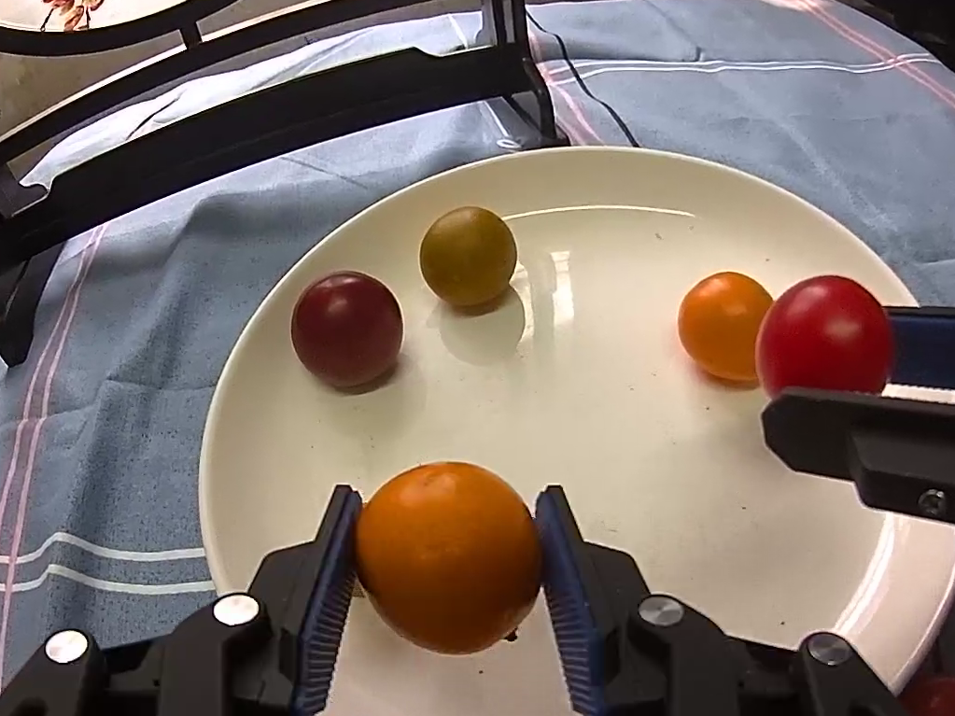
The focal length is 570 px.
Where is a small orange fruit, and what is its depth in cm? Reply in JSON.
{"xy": [446, 537], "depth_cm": 9.7}
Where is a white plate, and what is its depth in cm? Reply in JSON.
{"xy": [571, 385], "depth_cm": 19.9}
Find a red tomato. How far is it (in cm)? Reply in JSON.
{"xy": [825, 334], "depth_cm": 8.8}
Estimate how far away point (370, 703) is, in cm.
12.5
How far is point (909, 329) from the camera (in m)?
0.091
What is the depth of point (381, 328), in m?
0.199
